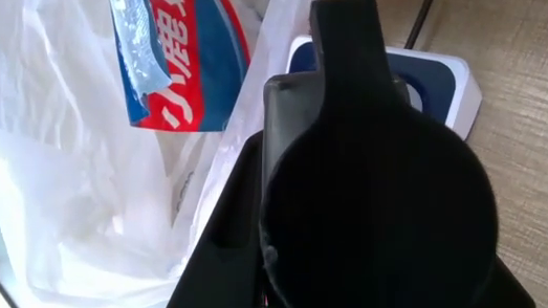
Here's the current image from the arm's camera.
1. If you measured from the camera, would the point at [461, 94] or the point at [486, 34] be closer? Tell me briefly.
The point at [461, 94].
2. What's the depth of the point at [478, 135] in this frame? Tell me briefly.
Roughly 17.9 cm.
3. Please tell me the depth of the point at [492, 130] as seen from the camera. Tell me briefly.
Estimated at 17.5 cm.
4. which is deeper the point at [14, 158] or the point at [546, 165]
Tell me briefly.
I'd go with the point at [14, 158].
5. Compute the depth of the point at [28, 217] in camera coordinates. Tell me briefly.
The point at [28, 217] sits about 23.1 cm away.
